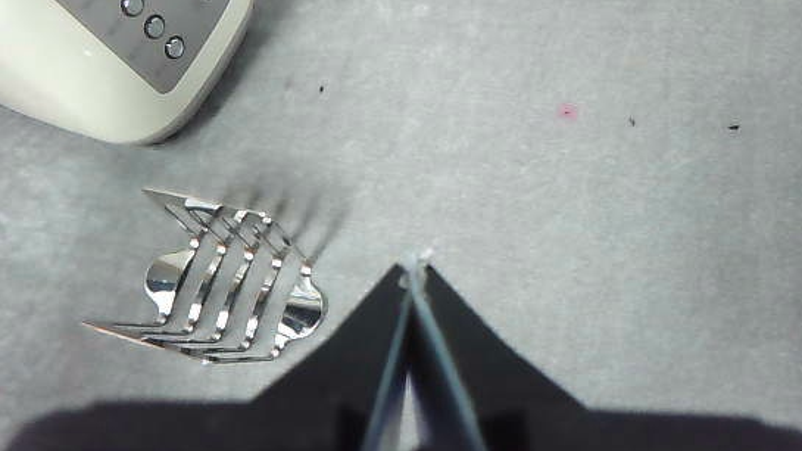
Are the fingertips left or right of the button from this viewpoint?
right

Right or left — which way should the gripper go to line up with the rack at (x=222, y=285)?
left

The button won't move. To reach it, does the rack at (x=222, y=285) go up or down in the image?
up

